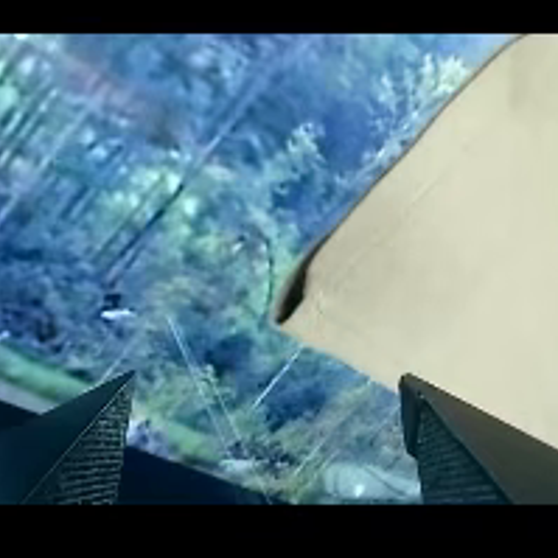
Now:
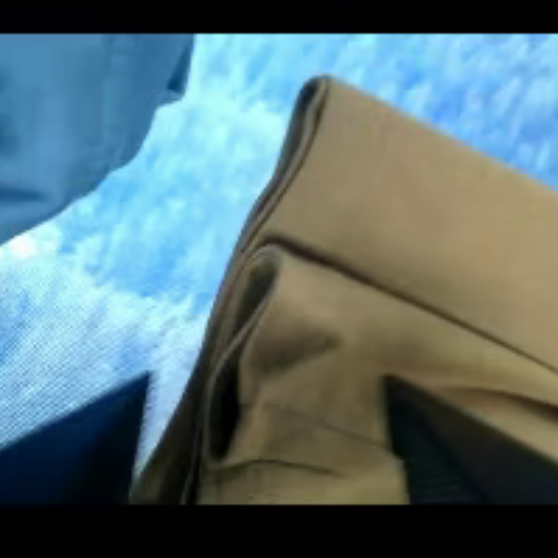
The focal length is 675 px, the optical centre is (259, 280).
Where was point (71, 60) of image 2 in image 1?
out of view
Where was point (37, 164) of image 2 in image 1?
out of view
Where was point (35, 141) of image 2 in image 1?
out of view
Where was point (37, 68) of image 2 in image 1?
out of view
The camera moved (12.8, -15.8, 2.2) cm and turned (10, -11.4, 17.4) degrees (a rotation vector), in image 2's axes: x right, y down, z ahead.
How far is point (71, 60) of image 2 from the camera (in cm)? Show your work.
In image 1: out of view, so can't triangulate
Estimated depth ~ 11.7 cm
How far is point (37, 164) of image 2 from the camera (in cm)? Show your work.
In image 1: out of view, so can't triangulate
Estimated depth ~ 12.2 cm
